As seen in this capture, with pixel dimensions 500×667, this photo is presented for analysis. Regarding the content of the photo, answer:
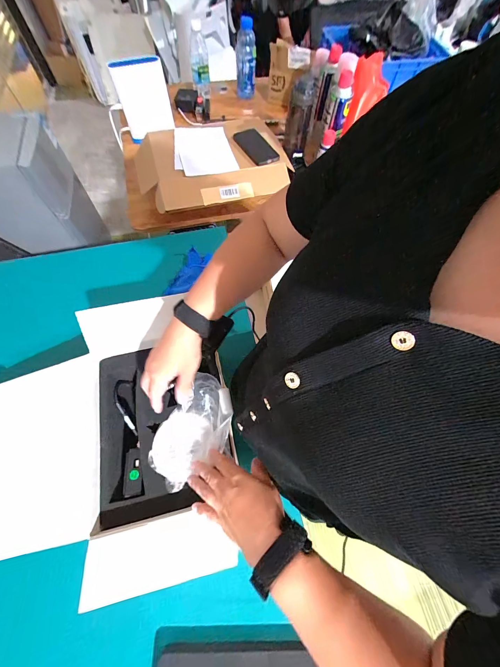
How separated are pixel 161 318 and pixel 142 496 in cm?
27.9

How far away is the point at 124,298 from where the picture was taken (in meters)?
0.649

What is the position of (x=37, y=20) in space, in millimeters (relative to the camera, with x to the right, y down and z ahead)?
(-1163, -1703, 1529)

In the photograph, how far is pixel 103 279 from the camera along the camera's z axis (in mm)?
656

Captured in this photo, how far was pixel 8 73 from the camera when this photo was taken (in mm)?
1524

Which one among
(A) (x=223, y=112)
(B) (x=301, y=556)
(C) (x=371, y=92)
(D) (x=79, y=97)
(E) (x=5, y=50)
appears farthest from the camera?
(D) (x=79, y=97)

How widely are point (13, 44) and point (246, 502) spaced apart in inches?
95.16

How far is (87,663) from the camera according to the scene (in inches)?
17.39

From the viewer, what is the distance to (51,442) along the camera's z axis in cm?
44.8

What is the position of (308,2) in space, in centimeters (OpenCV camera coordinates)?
(33.2, -189.4, 159.3)

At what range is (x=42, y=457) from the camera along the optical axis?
1.443ft

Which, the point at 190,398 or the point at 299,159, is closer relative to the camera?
the point at 190,398

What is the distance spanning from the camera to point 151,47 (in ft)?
5.218

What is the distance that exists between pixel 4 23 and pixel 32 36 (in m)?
0.195

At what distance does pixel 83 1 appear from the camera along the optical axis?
55.25 inches

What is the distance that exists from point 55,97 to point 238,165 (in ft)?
5.888

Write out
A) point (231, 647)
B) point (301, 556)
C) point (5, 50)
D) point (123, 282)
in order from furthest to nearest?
point (5, 50)
point (123, 282)
point (231, 647)
point (301, 556)

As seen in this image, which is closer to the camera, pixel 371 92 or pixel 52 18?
pixel 371 92

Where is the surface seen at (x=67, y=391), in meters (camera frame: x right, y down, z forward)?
(-0.318, 0.101, 0.474)

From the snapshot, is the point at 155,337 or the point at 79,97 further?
the point at 79,97

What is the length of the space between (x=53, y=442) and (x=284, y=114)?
4.216 ft

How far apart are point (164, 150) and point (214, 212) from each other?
0.694 ft

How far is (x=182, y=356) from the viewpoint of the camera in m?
0.377
